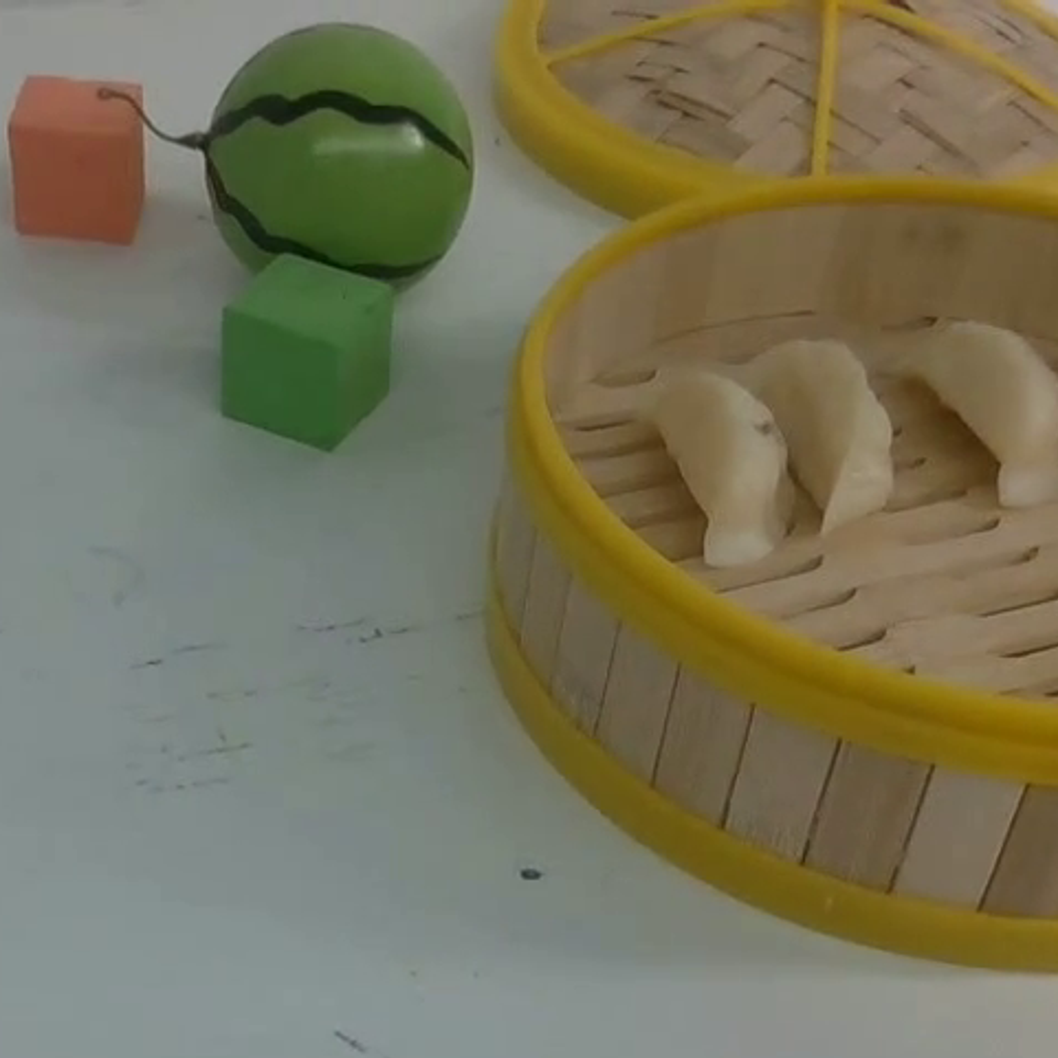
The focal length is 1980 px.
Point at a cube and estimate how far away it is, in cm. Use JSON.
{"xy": [313, 315], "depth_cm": 52.2}
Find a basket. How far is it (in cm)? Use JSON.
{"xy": [1017, 740], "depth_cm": 37.1}
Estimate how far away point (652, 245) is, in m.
0.50
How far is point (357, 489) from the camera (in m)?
0.53
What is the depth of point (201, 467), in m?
0.53
